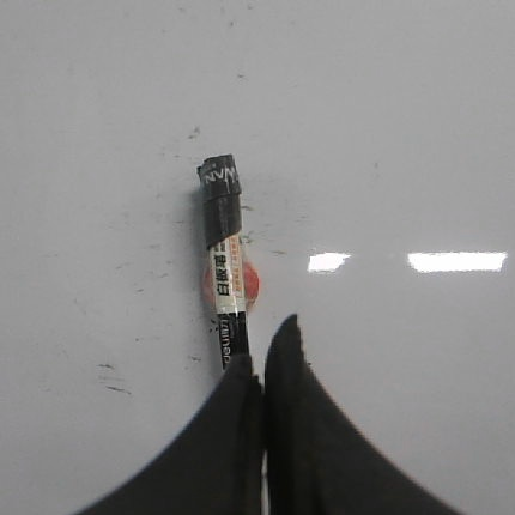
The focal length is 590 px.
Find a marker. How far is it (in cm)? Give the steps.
Pixel: (218, 176)
Edges: (209, 263), (242, 259)
Size in pixels = √((242 - 209)² + (263 - 259)²) = 33 px
Actual size ≈ 1.7 cm
Depth = focal length · actual size / size in pixels = 590 · 1.7 / 33 = 30.4 cm
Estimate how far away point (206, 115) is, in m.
0.335
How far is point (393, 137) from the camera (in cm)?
33.3
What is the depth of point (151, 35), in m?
0.338
